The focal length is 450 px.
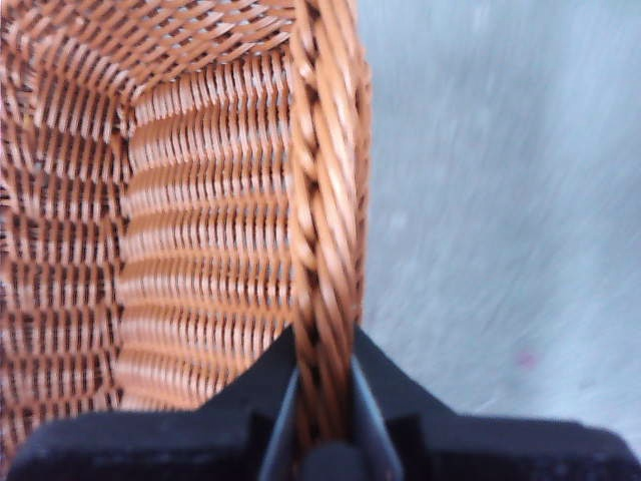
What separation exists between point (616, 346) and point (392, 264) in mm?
148

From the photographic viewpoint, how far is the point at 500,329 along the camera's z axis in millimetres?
298

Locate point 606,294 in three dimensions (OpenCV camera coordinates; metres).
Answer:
(0.179, 0.035, 0.292)

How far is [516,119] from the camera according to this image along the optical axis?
329 millimetres

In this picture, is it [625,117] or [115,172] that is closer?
[115,172]

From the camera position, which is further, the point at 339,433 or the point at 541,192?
the point at 541,192

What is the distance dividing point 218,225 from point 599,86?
0.289m

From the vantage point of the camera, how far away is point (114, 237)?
254 mm

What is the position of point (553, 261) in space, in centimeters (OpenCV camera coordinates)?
(15.0, 1.5, 30.2)

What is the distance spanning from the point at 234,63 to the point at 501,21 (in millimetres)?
241

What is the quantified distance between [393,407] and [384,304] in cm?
23.6

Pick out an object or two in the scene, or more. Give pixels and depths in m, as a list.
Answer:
- wicker basket [181, 229]: 0.228 m

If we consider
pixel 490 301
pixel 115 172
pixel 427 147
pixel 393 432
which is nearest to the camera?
pixel 393 432

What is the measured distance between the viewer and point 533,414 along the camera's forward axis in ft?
0.929

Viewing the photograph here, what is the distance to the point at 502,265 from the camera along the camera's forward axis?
1.008 ft

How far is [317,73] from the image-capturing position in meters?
0.097

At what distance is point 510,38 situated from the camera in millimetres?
346

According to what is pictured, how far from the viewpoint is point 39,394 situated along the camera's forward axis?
217 mm
